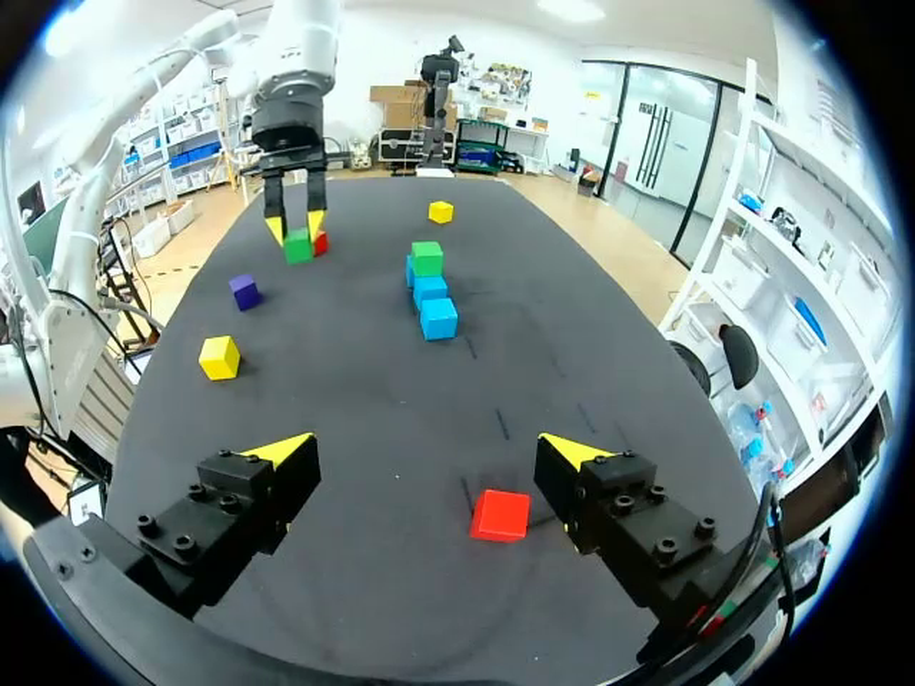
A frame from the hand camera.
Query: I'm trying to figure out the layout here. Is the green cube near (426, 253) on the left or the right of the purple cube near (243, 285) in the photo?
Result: right
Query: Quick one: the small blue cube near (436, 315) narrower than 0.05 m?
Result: Yes
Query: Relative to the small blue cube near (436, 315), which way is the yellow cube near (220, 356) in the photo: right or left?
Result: left
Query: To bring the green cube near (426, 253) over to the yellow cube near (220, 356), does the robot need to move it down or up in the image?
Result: down
